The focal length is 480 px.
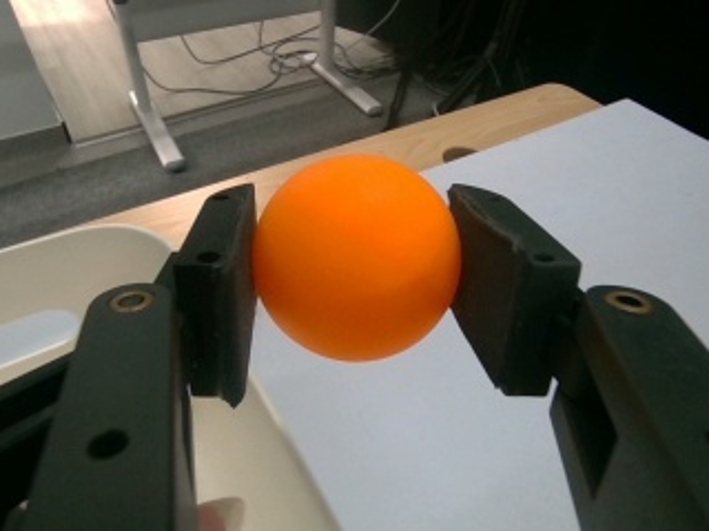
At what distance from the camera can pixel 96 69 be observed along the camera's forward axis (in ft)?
6.530

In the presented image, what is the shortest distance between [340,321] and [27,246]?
149mm

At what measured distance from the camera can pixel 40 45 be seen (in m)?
2.107

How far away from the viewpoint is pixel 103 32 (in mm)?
2258

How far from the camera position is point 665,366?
65 mm

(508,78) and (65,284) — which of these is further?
(508,78)

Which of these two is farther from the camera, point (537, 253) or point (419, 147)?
point (419, 147)

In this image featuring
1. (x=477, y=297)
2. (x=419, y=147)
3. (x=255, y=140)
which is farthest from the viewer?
(x=255, y=140)

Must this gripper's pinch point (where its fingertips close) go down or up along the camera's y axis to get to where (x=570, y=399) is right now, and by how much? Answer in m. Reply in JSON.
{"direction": "down", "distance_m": 0.027}

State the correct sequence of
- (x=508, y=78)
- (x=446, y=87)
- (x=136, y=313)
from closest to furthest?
(x=136, y=313), (x=508, y=78), (x=446, y=87)

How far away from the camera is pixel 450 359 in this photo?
33.5cm

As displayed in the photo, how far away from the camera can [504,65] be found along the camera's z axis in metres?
1.572

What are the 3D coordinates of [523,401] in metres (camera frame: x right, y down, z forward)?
(0.109, 0.088, 0.318)

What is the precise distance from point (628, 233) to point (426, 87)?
1813mm

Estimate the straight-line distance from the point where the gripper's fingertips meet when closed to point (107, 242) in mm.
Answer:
129

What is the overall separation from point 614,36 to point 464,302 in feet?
5.190

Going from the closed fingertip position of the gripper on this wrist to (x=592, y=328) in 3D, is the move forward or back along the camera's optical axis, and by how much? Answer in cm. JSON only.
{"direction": "back", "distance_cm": 3.4}

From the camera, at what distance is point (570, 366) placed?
8.2 cm

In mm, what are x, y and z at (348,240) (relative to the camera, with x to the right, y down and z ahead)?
(-1, -5, 94)

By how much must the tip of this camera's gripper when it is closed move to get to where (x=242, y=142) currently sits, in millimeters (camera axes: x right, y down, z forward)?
(-403, -439, 1602)

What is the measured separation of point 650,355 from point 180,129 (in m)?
1.872

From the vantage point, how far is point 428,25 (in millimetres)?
1830

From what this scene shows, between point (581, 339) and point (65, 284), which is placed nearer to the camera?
point (581, 339)

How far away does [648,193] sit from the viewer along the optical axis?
19.36 inches

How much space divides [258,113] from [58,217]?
83.3cm

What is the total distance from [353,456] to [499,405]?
10.1 cm

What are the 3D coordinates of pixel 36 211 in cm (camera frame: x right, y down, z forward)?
(-95.5, -16.3, 137.2)
